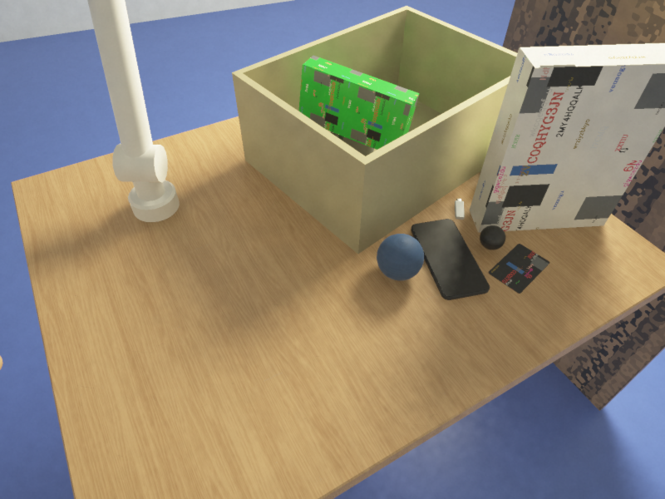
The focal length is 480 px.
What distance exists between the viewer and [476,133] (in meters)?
0.77

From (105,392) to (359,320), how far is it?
1.069 feet

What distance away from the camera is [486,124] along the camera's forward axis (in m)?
0.77

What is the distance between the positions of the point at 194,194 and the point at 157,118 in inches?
71.19

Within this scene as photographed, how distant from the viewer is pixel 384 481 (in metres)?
1.29

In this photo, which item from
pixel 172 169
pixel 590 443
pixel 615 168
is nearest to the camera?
pixel 615 168

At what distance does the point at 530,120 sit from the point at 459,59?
331mm

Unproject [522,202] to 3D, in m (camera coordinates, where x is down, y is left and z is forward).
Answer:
(-0.070, -0.284, 0.722)

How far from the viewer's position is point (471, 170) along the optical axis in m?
0.84

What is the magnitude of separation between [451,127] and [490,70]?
22.7 centimetres

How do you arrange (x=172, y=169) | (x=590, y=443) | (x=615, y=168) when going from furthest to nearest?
(x=590, y=443) > (x=172, y=169) > (x=615, y=168)

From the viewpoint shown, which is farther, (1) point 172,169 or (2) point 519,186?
(1) point 172,169

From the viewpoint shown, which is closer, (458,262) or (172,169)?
(458,262)

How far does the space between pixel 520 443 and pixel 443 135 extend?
1.04 meters

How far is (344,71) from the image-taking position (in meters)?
0.73

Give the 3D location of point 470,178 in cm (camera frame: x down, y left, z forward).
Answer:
(-12.6, -24.3, 85.2)

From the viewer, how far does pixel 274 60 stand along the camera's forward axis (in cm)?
78.1

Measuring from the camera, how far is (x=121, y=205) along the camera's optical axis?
0.80 metres

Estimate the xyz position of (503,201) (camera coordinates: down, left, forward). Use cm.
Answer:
(-7.1, -25.4, 71.7)

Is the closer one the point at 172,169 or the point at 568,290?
the point at 568,290

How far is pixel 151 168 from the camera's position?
0.70 metres

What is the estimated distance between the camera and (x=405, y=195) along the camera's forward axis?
0.72 meters

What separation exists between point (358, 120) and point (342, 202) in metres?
0.15
